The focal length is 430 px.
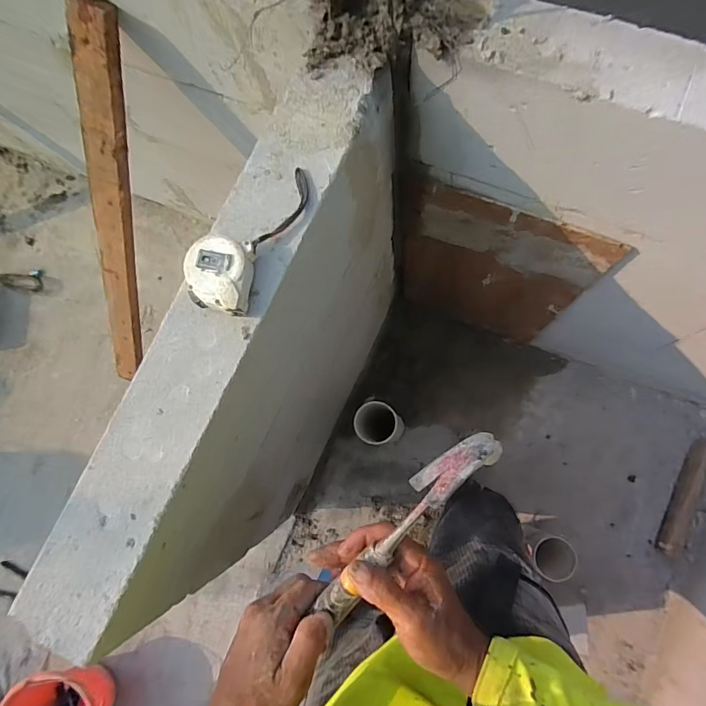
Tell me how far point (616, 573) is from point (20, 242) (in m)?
2.070

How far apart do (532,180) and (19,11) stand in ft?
2.951

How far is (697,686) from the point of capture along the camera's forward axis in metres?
0.867

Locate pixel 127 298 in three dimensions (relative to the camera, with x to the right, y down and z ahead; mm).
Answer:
(-536, -126, 1069)

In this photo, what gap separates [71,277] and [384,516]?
4.140 ft

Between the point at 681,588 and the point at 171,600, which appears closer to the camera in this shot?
the point at 171,600

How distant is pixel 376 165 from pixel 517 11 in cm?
22.4

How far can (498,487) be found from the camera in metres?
1.208

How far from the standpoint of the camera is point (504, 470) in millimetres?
1219

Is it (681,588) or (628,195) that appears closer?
(628,195)

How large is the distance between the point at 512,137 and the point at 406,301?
0.680m

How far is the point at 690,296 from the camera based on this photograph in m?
0.689

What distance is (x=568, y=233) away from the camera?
0.681 m

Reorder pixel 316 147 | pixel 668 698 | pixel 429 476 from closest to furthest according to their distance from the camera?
1. pixel 429 476
2. pixel 316 147
3. pixel 668 698

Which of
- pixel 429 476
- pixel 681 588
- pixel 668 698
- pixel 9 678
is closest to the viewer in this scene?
pixel 429 476

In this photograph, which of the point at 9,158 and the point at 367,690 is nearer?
the point at 367,690

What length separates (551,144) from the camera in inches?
21.70

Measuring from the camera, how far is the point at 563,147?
54.5 cm

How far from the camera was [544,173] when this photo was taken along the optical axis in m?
0.603

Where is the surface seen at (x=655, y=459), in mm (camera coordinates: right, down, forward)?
(851, 301, 1159)

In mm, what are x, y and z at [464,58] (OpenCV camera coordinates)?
(124, -323, 487)

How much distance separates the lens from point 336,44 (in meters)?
0.507

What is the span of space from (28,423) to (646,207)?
1768 mm
